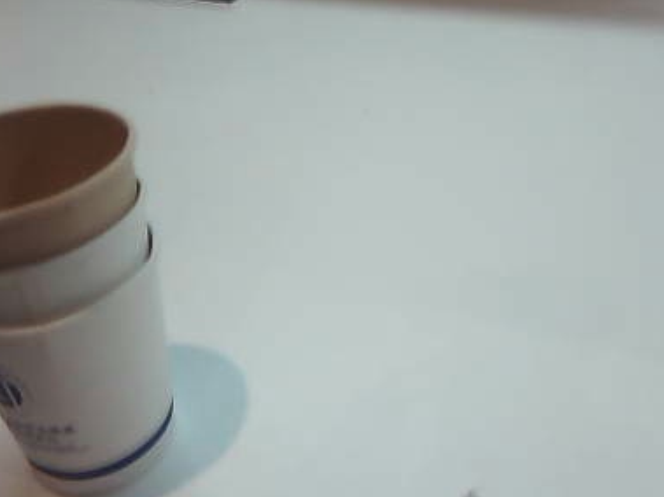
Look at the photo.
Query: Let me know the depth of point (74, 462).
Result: 0.283 meters
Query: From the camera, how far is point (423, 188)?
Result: 0.444 meters
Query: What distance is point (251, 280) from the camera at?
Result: 0.390 meters
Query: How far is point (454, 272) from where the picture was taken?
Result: 0.381 meters
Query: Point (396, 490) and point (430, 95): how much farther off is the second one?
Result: 0.257 meters
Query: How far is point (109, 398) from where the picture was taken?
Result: 0.269 meters
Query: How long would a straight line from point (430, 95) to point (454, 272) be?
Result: 0.198 meters
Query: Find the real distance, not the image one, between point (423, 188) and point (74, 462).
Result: 0.238 meters
